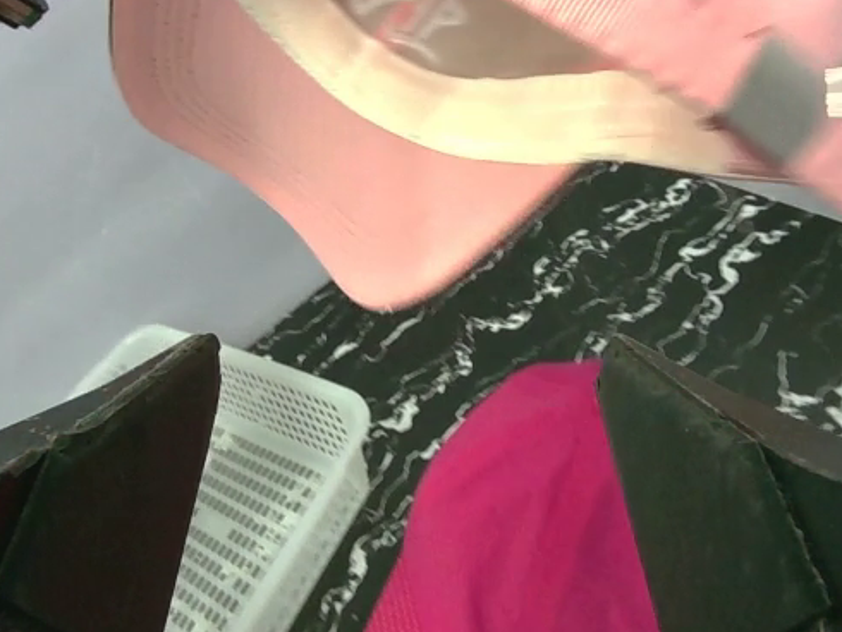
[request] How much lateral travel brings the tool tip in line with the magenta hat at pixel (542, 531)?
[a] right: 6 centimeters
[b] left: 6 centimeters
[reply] a
